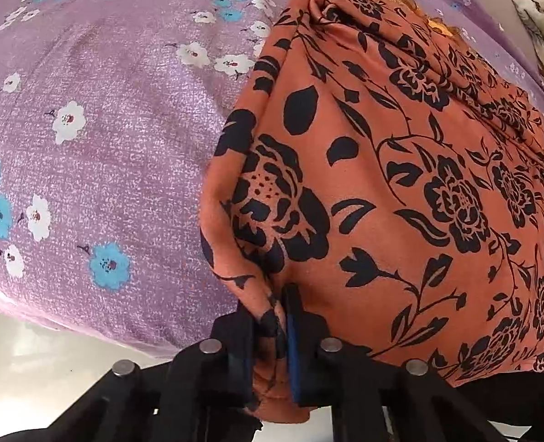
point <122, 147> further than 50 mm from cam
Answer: Yep.
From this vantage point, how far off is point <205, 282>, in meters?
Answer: Maybe 0.118 m.
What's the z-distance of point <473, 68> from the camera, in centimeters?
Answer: About 26.3 cm from the camera.
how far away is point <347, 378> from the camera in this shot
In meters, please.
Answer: About 0.063 m from the camera.
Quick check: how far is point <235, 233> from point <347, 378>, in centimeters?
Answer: About 7.3 cm.
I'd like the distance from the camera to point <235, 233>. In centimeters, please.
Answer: Estimated at 11.6 cm.
